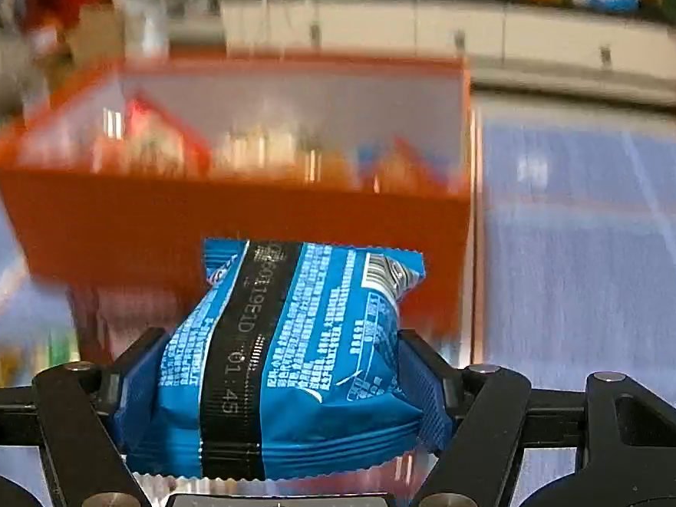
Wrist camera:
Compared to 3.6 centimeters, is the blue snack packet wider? yes
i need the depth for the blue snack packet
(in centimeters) 11.5 centimeters
